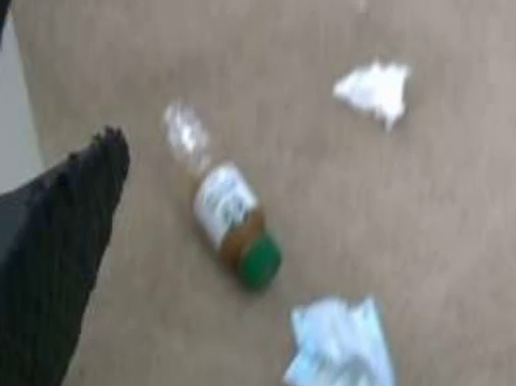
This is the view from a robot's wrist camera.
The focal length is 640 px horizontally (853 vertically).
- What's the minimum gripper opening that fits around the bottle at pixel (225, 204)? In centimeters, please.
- It's about 5.4 cm across.
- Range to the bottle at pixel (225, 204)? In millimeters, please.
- I'd say 588 mm.
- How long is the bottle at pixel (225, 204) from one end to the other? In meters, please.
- Looks like 0.203 m.
